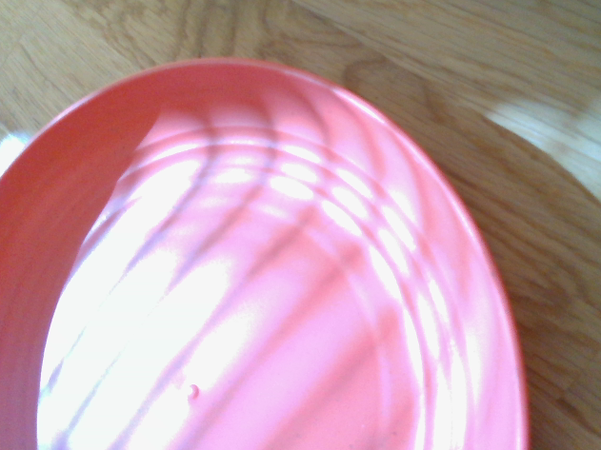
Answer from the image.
1. How much distance separates the camera from the surface at (462, 161), in centimeters?
20.3 centimeters or so.
2. Tell me how far into the scene the surface at (435, 146) sits, measured from the camera. Measure in centimeters.
It's roughly 20.7 centimeters from the lens.
3. Which of the surface at (165, 51) or the surface at (573, 361) is the shorter distance from the camera?
The surface at (573, 361) is closer.
4. Which object has the greater depth, the surface at (206, 301) or the surface at (494, 223)?
The surface at (206, 301), it's more distant.
5. Please compute the straight-line distance between the surface at (435, 146) and the surface at (462, 161). Measure in centimeters.
Just about 1.1 centimeters.
6. Camera distance of the surface at (330, 392), in centimeters?
The surface at (330, 392) sits about 20.1 centimeters away.
